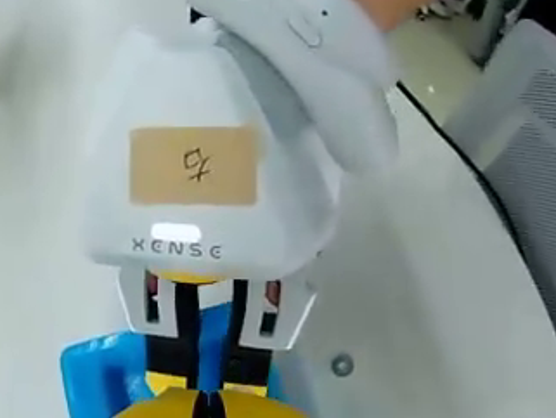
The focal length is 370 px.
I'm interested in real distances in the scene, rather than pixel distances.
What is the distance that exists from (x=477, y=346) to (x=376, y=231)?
0.128 metres

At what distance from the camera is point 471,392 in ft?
0.741

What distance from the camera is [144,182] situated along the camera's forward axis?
0.070 metres

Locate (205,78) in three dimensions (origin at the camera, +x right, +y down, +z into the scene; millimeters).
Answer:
(-14, -27, 71)

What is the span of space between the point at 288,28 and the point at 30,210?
1.091ft

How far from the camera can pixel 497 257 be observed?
0.287 m

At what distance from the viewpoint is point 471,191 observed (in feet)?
1.062

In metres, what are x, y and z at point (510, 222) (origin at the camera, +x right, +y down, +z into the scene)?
(0.234, 0.010, 0.311)

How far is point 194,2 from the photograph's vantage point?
6.9cm

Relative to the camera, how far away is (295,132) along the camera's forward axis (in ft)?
0.260

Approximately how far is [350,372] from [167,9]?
0.548 metres

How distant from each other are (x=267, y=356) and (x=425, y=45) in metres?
2.109

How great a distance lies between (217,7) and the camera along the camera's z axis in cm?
6.6

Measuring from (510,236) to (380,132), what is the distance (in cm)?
31.1

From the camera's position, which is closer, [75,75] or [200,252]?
[200,252]

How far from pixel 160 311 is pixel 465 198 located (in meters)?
0.292

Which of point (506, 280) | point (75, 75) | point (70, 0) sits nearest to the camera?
point (506, 280)

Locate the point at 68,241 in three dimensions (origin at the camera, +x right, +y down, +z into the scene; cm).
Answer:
(-17.9, 2.8, 27.7)

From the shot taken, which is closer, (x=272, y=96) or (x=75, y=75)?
(x=272, y=96)

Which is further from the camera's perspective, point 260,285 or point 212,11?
point 260,285

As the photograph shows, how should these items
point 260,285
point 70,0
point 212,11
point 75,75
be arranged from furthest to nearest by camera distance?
point 70,0 → point 75,75 → point 260,285 → point 212,11

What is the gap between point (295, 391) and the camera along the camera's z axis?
0.227 m

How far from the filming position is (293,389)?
8.93 inches
